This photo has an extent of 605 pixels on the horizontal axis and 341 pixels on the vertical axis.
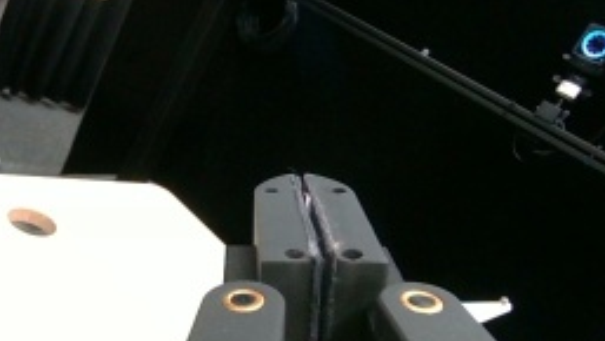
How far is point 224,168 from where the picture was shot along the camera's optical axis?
5.619 feet

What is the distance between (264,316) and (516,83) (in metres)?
1.33

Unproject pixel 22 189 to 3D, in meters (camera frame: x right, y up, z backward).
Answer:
(-0.302, -0.020, -0.520)

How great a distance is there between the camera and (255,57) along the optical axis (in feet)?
5.47

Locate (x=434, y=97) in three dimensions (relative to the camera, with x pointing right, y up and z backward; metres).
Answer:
(0.340, 0.190, -1.379)

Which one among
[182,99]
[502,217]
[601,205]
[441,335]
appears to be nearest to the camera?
[441,335]

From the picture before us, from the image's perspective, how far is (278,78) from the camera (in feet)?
5.32

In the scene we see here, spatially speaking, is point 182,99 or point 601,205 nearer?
point 601,205

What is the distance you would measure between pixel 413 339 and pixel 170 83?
168.7cm

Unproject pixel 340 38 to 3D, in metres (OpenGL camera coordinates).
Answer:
(0.106, 0.386, -1.520)

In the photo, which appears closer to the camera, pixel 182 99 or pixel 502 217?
pixel 502 217

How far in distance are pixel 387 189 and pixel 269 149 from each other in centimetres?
40.9

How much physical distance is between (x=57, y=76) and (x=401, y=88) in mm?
1745

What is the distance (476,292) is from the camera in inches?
51.57

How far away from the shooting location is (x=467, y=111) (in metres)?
1.33

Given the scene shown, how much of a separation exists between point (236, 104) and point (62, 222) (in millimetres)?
1224

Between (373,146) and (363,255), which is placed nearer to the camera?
(363,255)

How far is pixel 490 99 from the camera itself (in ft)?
4.09

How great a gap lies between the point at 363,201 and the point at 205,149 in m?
0.61

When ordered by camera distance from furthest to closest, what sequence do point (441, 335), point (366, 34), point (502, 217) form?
1. point (366, 34)
2. point (502, 217)
3. point (441, 335)

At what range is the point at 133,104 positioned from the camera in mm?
1620

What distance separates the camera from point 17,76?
2.21 meters

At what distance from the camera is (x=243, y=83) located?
168.8cm
